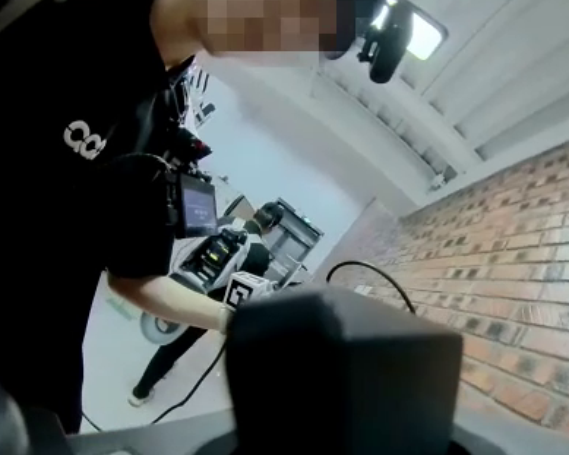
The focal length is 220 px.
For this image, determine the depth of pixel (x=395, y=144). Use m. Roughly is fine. 1.8 meters
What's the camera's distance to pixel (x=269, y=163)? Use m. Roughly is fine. 5.4 meters
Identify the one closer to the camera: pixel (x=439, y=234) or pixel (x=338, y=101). Pixel (x=439, y=234)
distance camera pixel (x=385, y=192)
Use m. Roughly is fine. 1.9 meters
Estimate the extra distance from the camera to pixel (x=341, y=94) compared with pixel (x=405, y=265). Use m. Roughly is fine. 0.8 meters
